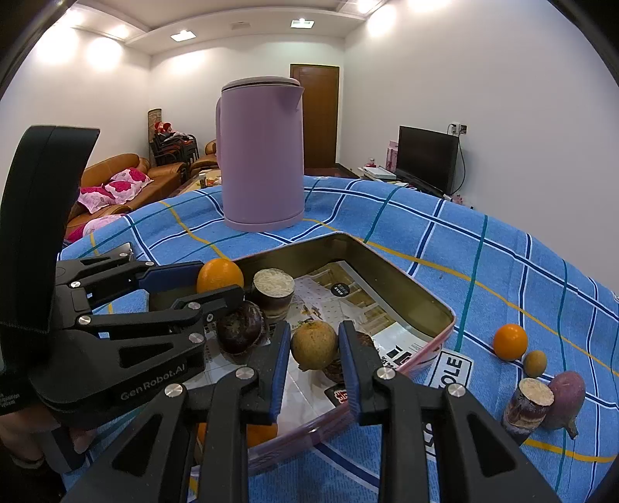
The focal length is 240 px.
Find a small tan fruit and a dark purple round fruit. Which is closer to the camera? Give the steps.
Small tan fruit: pixel (314, 341), depth ≈ 11.7 cm
Dark purple round fruit: pixel (241, 329), depth ≈ 16.1 cm
Compare the depths: 11.7 < 16.1
Closer: small tan fruit
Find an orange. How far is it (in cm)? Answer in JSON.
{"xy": [220, 273], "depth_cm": 16.1}
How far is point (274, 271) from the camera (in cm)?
20.4
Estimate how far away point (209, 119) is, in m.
3.294
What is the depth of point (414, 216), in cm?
31.6
